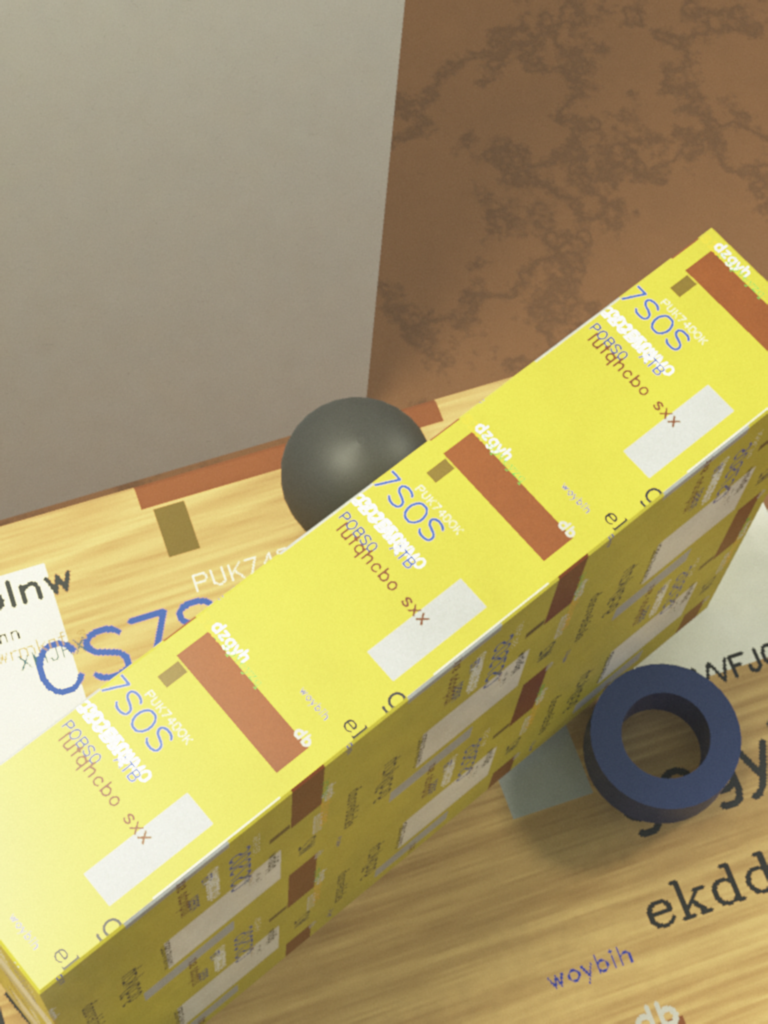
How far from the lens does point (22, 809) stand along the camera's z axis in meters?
0.53

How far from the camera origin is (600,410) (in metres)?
0.58

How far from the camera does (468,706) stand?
0.61m

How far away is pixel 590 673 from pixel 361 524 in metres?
0.17

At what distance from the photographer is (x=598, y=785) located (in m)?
0.74

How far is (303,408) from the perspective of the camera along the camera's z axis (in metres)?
1.54

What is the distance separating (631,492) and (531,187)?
44.58 inches

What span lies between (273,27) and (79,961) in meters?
0.70

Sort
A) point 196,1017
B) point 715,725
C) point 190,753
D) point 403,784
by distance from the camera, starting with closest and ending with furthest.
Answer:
point 190,753
point 403,784
point 196,1017
point 715,725

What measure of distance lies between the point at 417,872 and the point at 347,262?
0.70 m

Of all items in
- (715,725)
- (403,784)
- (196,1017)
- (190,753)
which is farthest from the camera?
(715,725)

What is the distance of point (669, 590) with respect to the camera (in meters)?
0.70

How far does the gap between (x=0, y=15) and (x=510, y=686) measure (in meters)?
0.55

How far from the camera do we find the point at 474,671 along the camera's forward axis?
22.77 inches

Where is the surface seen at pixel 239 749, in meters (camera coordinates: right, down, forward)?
(-0.037, 0.062, 0.539)

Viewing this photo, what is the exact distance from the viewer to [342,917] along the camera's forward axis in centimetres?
72.6

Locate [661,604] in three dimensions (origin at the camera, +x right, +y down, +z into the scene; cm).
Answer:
(9.4, 3.1, 70.6)

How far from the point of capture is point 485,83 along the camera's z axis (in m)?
1.72

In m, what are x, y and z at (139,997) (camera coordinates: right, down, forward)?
(-0.070, 0.140, 0.599)

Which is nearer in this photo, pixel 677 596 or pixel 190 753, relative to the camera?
pixel 190 753

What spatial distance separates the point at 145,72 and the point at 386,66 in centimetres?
14.8

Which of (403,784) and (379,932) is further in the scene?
(379,932)

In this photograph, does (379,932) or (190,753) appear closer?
(190,753)
